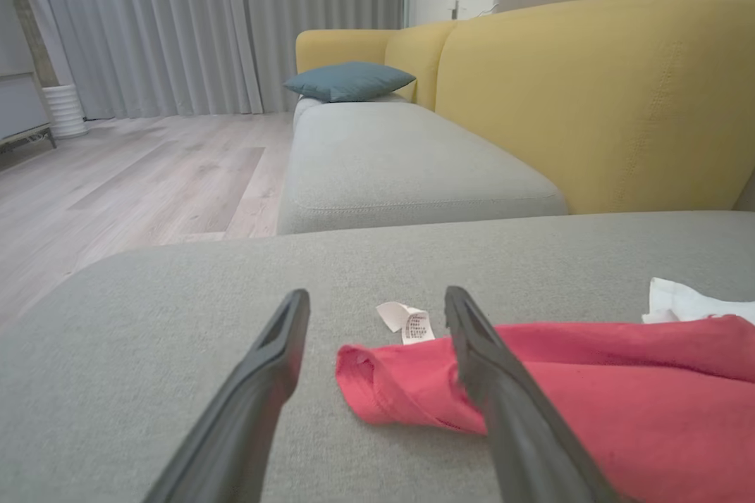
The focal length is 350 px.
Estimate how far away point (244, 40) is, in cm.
309.9
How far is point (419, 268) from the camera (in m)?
0.348
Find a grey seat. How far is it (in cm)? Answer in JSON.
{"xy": [60, 420], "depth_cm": 21.5}
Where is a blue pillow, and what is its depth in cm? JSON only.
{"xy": [351, 82], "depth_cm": 155.9}
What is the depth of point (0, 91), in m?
1.886
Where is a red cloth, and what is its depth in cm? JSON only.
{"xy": [689, 400], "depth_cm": 17.5}
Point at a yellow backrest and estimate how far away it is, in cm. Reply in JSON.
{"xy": [627, 90], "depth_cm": 57.1}
